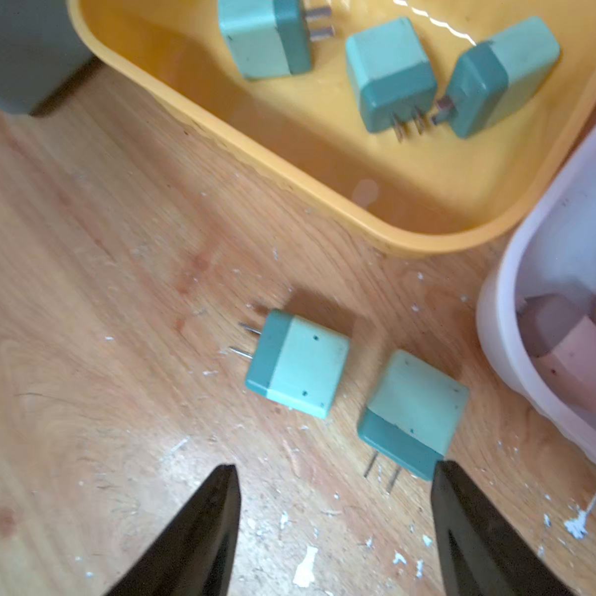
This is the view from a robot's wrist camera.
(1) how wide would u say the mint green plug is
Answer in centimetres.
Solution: 4 centimetres
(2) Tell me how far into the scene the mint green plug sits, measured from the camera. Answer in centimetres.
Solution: 17 centimetres
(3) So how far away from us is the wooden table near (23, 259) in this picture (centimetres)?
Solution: 22 centimetres
